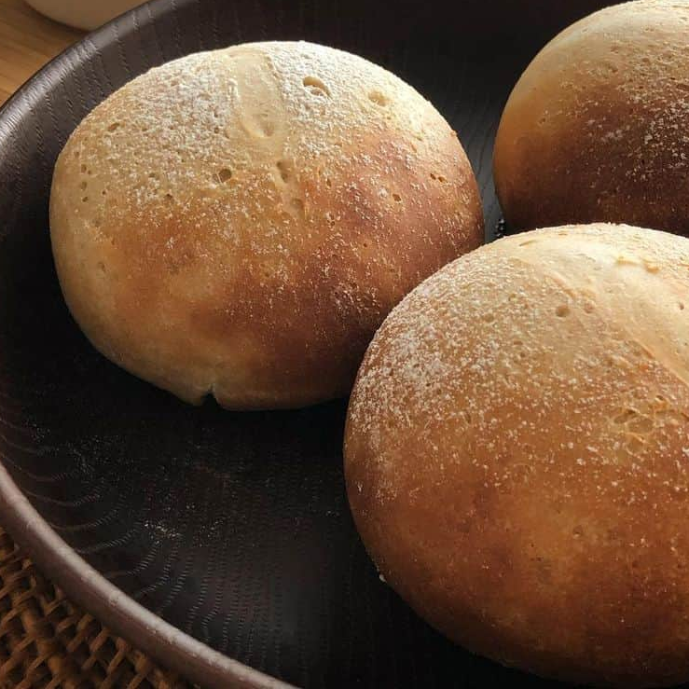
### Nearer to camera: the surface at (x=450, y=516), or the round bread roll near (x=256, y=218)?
The surface at (x=450, y=516).

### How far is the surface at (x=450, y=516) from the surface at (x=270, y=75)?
Roughly 10.9 centimetres.

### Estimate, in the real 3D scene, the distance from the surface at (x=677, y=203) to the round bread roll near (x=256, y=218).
Roughly 8.7 centimetres.

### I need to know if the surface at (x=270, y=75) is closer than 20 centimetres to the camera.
Nope.

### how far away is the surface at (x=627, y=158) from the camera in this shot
Roughly 34.1 centimetres.

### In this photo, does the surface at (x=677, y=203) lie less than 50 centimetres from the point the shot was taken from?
Yep.

